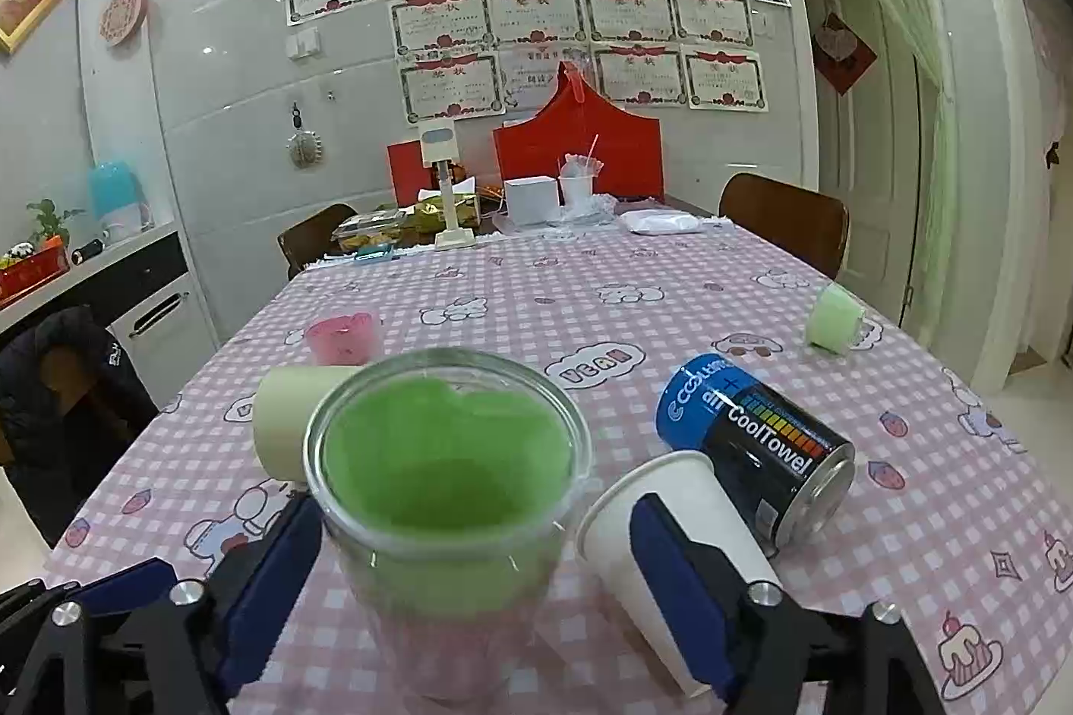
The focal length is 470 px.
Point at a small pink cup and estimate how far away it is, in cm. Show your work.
Location: (344, 337)
Endpoints: (306, 342), (380, 337)
Size in the image = √((380 - 306)² + (342 - 337)²) = 74 px
True size ≈ 6.2 cm
Depth = focal length · true size / size in the image = 470 · 6.2 / 74 = 39.4 cm
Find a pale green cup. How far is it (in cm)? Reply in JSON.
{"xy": [287, 420], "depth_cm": 26.7}
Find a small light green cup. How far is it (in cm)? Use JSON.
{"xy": [834, 318], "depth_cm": 32.7}
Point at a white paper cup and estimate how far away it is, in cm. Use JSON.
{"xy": [618, 539], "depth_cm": 17.5}
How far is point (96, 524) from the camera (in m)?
0.28
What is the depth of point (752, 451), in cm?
19.9
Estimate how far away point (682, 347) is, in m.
0.40
